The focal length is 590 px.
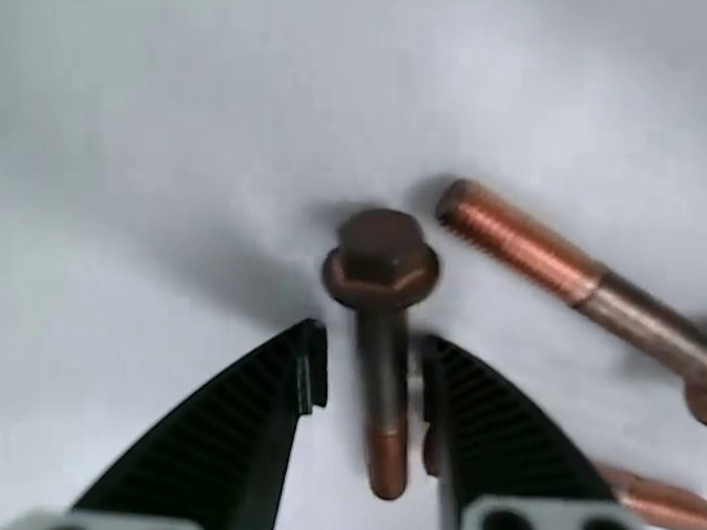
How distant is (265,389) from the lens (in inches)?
4.22

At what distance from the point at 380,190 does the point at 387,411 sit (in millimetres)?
44

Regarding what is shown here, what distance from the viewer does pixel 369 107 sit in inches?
3.95

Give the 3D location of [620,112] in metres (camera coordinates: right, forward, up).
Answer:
(0.045, 0.098, 0.026)

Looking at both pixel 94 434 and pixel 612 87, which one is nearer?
pixel 612 87

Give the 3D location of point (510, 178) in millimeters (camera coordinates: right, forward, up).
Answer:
(28, 105, 16)

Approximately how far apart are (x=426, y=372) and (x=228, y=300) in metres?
0.043

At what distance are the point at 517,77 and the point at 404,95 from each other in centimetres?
1.9

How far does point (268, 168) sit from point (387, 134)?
0.074 feet

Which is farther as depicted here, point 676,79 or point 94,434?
point 94,434

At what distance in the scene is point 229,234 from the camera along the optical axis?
0.375ft

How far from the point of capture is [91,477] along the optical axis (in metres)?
0.152

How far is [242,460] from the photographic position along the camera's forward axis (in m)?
0.092

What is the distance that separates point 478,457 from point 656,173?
5.8 cm

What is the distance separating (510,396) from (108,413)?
0.093m

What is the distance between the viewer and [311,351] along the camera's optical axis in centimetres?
11.6

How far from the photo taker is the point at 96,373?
0.439 feet

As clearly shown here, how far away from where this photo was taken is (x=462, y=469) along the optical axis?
89 millimetres

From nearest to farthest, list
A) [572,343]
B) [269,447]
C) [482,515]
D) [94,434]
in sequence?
[482,515], [269,447], [572,343], [94,434]

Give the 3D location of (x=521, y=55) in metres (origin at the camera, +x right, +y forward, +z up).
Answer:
(0.027, 0.095, 0.034)

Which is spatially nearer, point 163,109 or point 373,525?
point 163,109

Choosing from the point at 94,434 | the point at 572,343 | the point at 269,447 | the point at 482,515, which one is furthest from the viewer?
the point at 94,434

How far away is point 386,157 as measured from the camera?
0.343 ft
